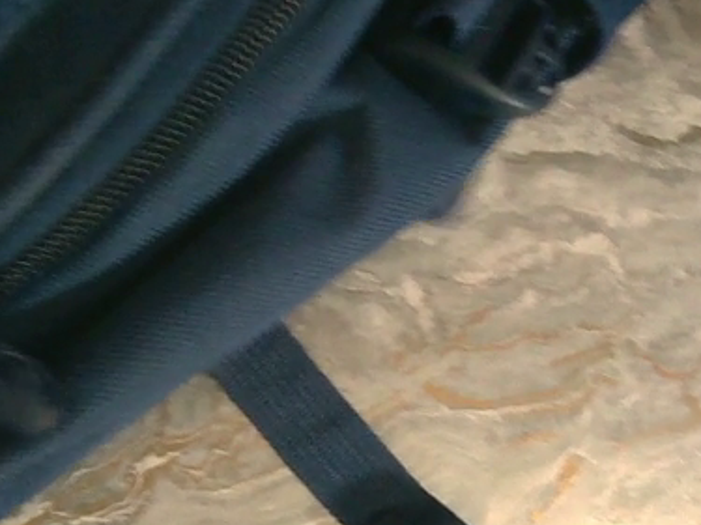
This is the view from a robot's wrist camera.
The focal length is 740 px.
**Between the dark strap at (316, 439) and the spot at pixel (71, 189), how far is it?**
4.0 inches

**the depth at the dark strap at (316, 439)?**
7.7 inches

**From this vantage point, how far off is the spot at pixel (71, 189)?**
4.8 inches

